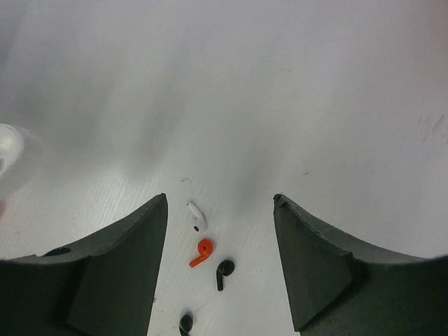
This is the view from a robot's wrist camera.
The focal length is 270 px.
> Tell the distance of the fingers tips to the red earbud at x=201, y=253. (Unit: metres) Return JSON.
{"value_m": 0.140}
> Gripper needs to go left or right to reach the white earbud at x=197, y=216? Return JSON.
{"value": "left"}
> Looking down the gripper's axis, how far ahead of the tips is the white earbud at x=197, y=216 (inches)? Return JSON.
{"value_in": 2.3}
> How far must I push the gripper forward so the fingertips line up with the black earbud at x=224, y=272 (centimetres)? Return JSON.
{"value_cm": 1.0}
